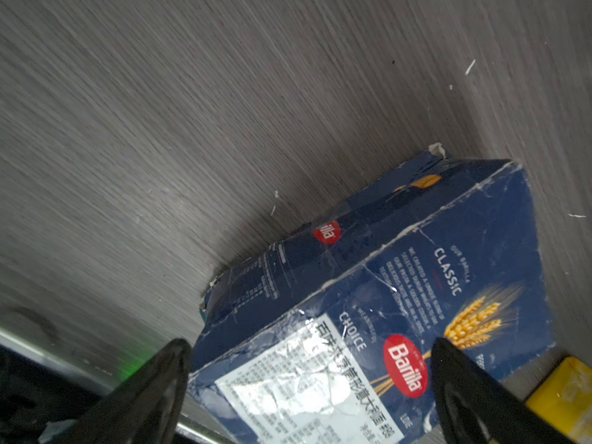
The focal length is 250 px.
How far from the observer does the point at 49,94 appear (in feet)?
0.431

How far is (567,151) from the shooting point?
0.667 ft

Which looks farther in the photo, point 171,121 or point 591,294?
point 591,294

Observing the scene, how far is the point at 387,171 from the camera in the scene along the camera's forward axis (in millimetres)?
178

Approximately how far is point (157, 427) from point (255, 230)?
4.20 inches

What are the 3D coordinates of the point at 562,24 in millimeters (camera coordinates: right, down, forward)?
(194, -134, 168)

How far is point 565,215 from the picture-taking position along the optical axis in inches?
8.88

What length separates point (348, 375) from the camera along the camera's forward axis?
0.431 ft

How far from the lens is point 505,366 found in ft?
0.522

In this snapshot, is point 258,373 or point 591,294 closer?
point 258,373

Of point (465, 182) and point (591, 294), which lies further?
point (591, 294)

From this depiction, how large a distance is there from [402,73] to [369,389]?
0.182m

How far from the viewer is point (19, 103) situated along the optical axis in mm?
131

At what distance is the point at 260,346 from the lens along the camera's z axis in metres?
0.120

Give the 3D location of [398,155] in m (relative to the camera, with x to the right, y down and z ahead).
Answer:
(0.075, -0.046, 0.176)

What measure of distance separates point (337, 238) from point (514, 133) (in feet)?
0.576

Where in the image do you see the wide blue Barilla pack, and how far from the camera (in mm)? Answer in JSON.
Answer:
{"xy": [384, 288], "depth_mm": 121}

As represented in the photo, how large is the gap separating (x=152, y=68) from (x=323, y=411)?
0.197 metres
